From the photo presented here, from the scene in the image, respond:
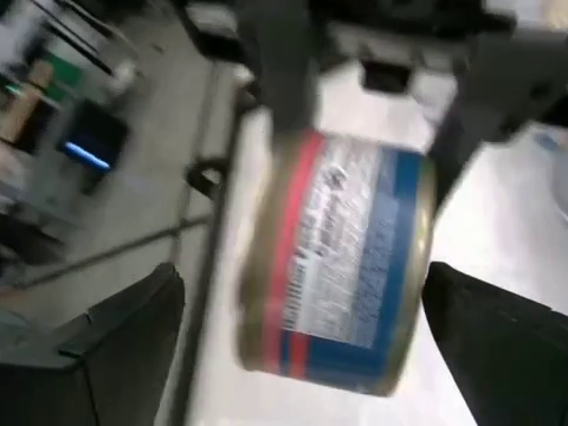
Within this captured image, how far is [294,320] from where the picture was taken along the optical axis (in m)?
0.10

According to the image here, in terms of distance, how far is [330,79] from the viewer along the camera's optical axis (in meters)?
0.59

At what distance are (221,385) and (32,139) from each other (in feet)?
12.42

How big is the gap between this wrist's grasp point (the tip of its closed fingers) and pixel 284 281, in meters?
0.009

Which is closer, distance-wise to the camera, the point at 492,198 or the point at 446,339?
the point at 446,339

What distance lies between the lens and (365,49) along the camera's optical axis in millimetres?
158

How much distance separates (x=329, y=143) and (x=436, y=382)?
0.27m

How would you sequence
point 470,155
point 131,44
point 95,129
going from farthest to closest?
point 131,44 > point 95,129 > point 470,155

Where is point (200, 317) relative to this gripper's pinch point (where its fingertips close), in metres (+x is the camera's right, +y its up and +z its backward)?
(-0.119, -0.122, -0.403)

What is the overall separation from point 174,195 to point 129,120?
5.873 feet

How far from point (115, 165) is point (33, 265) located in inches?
51.59

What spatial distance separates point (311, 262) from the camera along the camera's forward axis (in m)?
0.10

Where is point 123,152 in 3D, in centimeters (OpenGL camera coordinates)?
(-155.2, 58.8, -363.5)

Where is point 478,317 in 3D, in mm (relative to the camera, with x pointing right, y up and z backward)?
(41, -22, -82)

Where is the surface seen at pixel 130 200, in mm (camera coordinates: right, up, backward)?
(-1228, 99, -3012)

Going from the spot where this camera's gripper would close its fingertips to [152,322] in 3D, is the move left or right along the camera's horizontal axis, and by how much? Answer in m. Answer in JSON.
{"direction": "left", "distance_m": 0.034}

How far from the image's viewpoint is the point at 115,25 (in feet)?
16.55

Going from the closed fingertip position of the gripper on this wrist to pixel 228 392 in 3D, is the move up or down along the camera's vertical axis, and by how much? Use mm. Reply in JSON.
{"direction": "down", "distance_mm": 184}

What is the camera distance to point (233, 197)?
0.60 meters

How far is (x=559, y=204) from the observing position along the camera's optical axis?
28.8 cm

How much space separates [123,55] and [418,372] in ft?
17.78

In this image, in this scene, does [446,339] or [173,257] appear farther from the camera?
[173,257]

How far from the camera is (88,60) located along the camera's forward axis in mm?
4534

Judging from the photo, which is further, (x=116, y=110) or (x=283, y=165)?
(x=116, y=110)

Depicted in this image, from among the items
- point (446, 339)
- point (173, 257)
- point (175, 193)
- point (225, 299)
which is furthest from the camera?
point (175, 193)

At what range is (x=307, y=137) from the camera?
0.398ft

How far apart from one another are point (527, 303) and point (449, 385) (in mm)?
265
